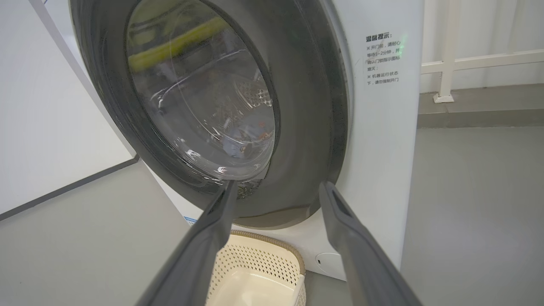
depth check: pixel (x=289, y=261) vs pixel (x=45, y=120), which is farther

Pixel (x=45, y=120), it's more distant.

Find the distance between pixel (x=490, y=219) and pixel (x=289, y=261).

approx 0.519 m

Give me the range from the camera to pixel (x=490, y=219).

0.494 m.

